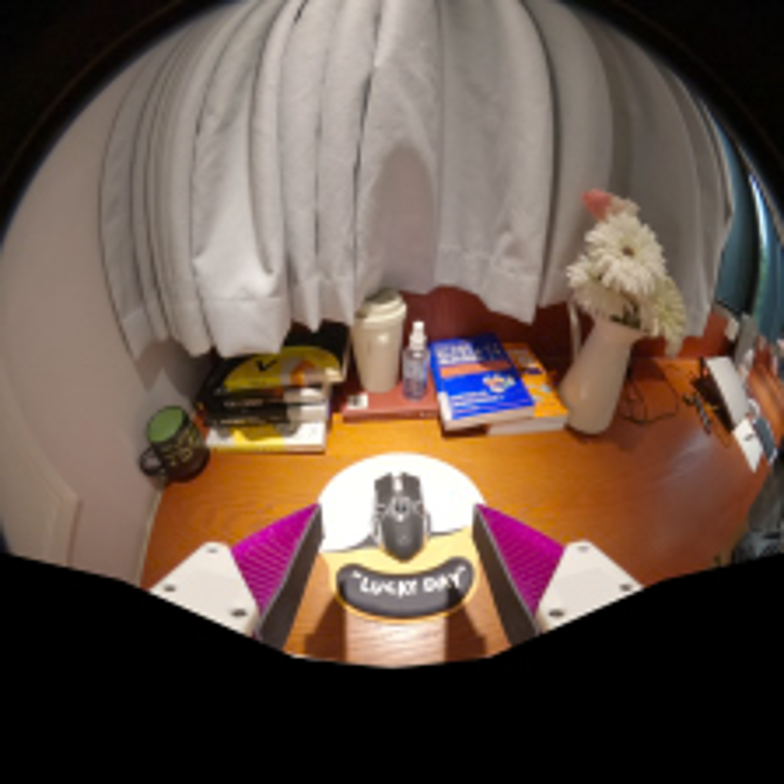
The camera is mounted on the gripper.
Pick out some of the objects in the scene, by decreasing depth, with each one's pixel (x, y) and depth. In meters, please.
red book: [351, 400], 0.519 m
blue book: [477, 379], 0.505 m
book stack: [547, 414], 0.462 m
book stack: [281, 400], 0.462 m
clear spray bottle: [418, 355], 0.458 m
white travel cup: [376, 334], 0.440 m
white flower vase: [593, 383], 0.427 m
black mug: [176, 453], 0.369 m
black computer mouse: [400, 519], 0.335 m
pink flower: [596, 201], 0.267 m

